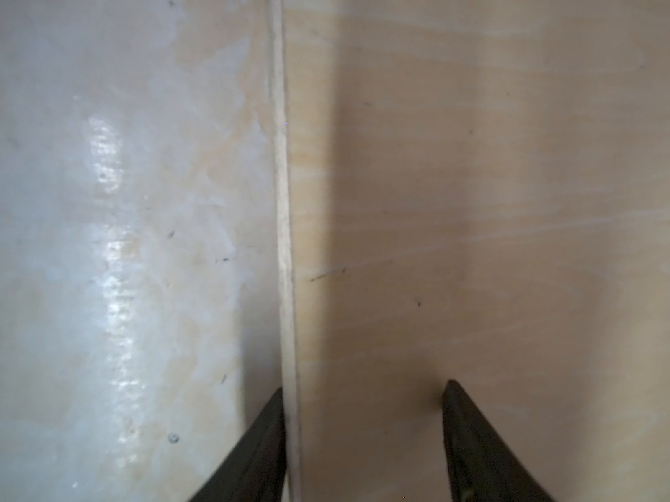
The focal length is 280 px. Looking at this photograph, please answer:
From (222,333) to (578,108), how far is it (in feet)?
0.47

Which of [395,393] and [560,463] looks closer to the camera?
[395,393]

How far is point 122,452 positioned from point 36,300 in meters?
0.05

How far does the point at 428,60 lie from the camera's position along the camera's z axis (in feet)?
0.27

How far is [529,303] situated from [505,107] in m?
0.07

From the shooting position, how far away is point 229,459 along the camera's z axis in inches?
2.73

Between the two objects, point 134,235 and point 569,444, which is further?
point 569,444

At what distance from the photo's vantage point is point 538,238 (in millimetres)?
96

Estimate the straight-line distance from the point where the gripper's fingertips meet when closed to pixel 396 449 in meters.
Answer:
0.02

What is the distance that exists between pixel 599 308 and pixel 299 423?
123 millimetres

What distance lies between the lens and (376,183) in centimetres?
8.4

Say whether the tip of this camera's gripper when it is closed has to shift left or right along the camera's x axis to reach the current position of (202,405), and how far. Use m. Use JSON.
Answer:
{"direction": "left", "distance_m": 0.053}

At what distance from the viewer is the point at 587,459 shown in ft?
0.39

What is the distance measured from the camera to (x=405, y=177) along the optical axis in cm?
8.5

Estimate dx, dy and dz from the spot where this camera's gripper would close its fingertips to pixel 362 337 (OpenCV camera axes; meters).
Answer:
(0.000, -0.024, -0.005)

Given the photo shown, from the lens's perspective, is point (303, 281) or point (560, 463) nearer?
point (303, 281)

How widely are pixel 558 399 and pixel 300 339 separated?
0.11 metres

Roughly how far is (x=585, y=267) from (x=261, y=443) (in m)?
0.13

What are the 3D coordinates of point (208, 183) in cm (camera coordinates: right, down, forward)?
(-3.8, -1.9, 9.0)

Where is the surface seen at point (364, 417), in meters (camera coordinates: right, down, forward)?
(0.010, 0.051, 0.093)

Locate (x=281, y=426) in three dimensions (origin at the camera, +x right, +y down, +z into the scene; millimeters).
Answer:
(-15, 49, 87)

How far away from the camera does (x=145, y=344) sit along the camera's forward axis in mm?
92

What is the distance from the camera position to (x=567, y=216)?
0.10m

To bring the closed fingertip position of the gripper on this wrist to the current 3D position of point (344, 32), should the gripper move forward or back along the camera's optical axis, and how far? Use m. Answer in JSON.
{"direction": "back", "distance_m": 0.017}

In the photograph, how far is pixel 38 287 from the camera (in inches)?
3.32
